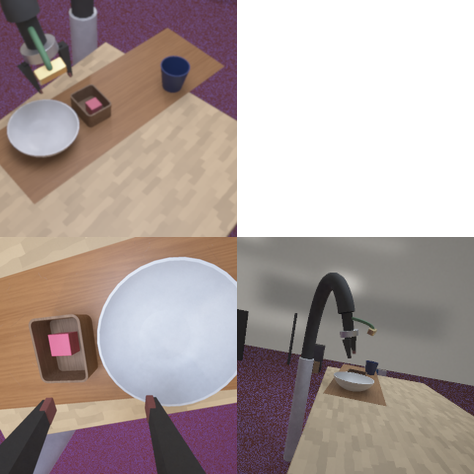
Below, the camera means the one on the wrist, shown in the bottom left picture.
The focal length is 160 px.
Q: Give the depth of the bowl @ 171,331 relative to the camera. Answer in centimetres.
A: 22.4cm
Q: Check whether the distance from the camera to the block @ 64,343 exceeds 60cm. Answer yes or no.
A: no
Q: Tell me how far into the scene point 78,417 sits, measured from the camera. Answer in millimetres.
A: 294mm
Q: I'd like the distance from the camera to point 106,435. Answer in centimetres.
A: 111.0cm
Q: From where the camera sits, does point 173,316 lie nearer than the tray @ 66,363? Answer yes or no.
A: yes
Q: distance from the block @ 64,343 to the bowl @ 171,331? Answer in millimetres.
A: 155mm
